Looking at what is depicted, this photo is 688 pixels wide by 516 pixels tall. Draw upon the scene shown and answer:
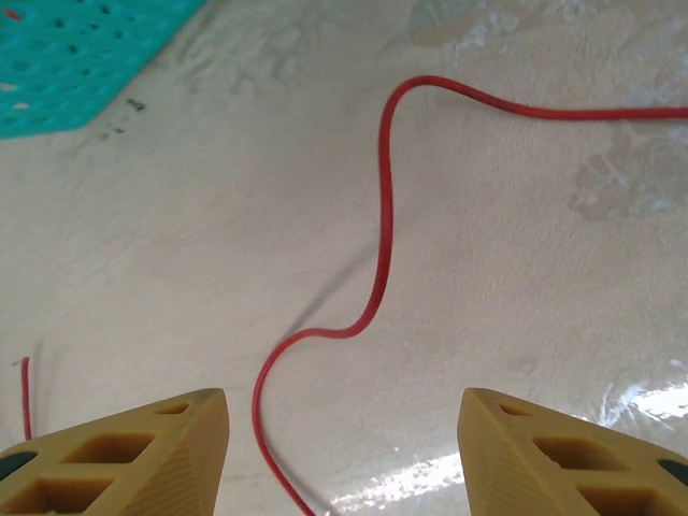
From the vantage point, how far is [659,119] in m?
0.13

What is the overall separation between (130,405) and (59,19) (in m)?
0.18

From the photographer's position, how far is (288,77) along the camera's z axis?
172mm

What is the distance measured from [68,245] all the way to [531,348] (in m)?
0.23

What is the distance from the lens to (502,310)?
15.2cm

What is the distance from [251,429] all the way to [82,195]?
0.15 metres

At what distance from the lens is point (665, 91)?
0.422 feet

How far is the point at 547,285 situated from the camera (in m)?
0.15

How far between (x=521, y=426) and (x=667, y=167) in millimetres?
106

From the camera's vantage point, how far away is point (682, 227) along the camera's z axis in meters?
0.13

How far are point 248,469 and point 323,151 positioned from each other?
15.1 cm

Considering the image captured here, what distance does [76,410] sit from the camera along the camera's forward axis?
0.24m

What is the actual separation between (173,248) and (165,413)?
0.445ft

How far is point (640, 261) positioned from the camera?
0.445 ft

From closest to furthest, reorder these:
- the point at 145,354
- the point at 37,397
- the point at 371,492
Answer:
the point at 371,492 → the point at 145,354 → the point at 37,397

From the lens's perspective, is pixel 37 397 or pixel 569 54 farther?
pixel 37 397

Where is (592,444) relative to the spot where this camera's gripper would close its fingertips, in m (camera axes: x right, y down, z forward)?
(0.041, -0.002, -0.024)

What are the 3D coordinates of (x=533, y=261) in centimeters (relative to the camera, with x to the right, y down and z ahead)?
(6.7, 0.2, 14.7)

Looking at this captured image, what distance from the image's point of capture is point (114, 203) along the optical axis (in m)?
0.21

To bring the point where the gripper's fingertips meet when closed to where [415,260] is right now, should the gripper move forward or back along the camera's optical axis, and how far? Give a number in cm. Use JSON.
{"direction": "forward", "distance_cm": 6.7}

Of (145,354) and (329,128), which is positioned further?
(145,354)

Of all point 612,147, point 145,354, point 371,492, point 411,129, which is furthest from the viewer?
point 145,354

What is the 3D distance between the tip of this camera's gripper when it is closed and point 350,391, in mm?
86

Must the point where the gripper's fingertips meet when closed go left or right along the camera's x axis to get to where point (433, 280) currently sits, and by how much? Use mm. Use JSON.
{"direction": "right", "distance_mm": 34}

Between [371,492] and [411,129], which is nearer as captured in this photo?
[411,129]

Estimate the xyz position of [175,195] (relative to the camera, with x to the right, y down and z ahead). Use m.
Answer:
(-0.078, -0.028, 0.198)

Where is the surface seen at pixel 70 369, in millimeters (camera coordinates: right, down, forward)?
(-153, 64, 236)
